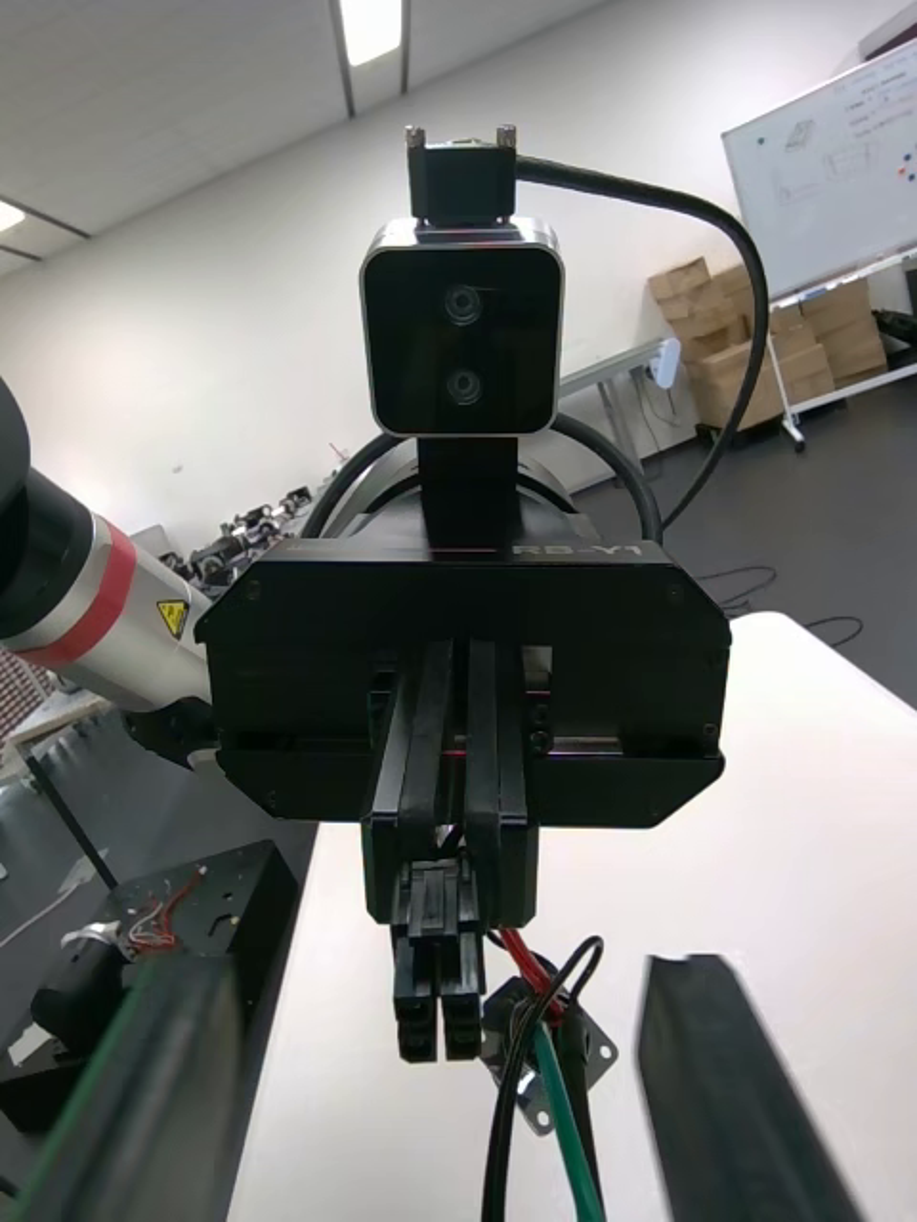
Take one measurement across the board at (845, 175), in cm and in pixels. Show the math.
Physical span ≈ 91.0 cm
Edges: (813, 89), (877, 259)
Span in pixels = sqrt((877 - 813)^2 + (259 - 89)^2) = 182 px
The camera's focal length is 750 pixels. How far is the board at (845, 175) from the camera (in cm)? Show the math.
Depth = focal length * physical span / span in pixels = 750 * 91.0 / 182 = 375.0 cm
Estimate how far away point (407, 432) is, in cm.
17.2
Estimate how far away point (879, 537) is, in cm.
287.3
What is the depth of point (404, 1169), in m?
0.549
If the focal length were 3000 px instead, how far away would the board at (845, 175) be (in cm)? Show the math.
Depth = focal length * physical span / span in pixels = 3000 * 91.0 / 182 = 1500.0 cm
